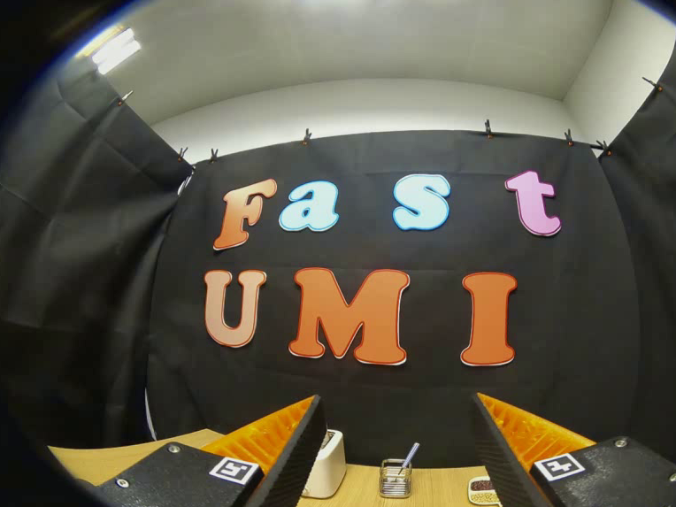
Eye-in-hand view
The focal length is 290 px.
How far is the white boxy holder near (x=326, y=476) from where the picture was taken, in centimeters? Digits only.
43.0

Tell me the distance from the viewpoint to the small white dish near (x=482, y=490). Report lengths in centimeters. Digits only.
37.0

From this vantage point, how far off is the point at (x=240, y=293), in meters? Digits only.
0.962

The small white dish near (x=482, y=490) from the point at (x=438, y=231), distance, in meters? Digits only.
0.842

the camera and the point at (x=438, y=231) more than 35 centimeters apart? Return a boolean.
true

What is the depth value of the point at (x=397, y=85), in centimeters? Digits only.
184.2

